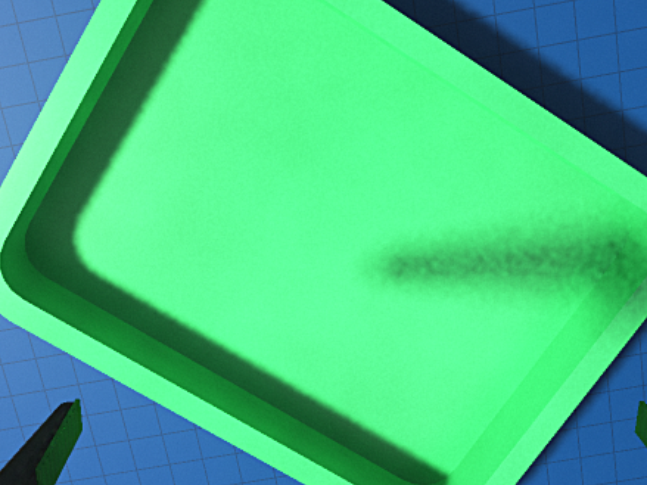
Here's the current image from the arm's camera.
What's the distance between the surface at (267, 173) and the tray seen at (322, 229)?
0.020 meters.
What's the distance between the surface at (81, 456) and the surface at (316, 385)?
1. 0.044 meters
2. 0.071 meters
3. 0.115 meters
2. 0.071 meters
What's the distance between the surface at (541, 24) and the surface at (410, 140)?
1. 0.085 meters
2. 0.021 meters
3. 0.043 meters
3. 0.043 meters
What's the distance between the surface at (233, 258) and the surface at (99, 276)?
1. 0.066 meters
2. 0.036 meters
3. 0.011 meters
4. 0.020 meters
2. 0.036 meters
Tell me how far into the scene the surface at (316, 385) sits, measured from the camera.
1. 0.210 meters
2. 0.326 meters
1. 0.210 meters
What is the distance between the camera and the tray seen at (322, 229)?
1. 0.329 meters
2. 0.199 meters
2. 0.199 meters
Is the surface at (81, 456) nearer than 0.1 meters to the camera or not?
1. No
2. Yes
1. No
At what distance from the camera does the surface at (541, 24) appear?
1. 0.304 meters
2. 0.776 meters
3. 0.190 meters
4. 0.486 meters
3. 0.190 meters
